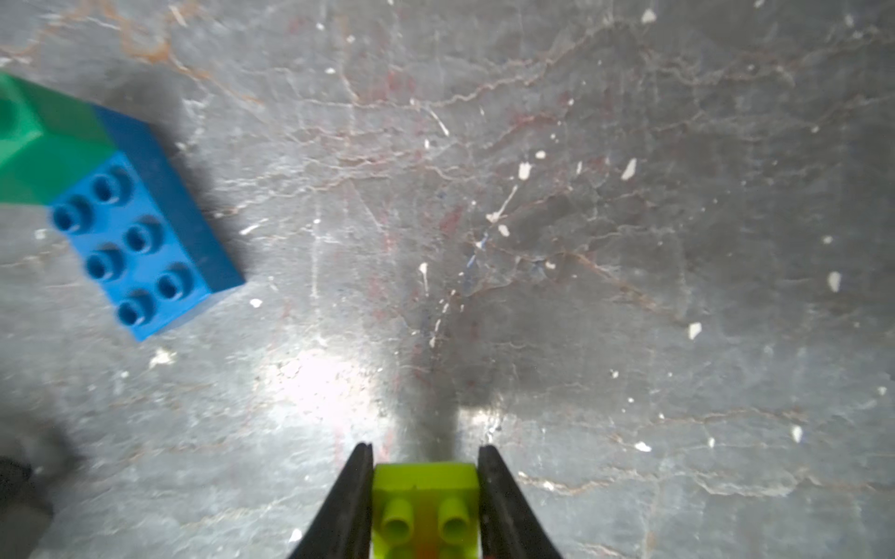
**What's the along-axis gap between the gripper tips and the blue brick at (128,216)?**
3.2 centimeters

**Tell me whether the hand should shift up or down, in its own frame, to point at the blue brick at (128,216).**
Up

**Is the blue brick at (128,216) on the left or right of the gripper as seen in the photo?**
Left

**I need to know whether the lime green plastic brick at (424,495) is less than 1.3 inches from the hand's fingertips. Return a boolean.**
True

